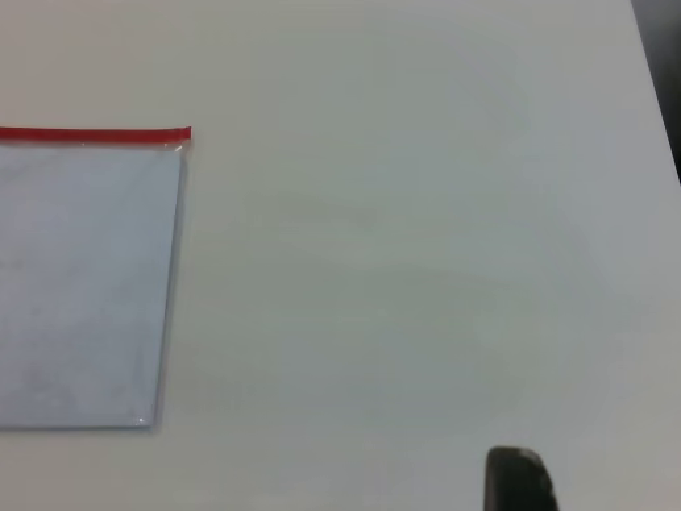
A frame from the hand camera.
Q: Give me the range from the camera to the bag at [49, 279].
A: 21 in B: 31 in
A: A
Q: Give me the range from the camera to point [241, 393].
A: 20 in B: 10 in
A: A
Q: Give me the range from the camera to point [676, 314].
A: 9 in B: 14 in C: 22 in D: 35 in
A: C
Q: Give me the range from the camera to point [344, 337].
A: 13 in B: 5 in C: 8 in D: 21 in
A: D
Q: Give me the range from the camera to point [625, 464].
A: 13 in B: 29 in C: 19 in
A: C
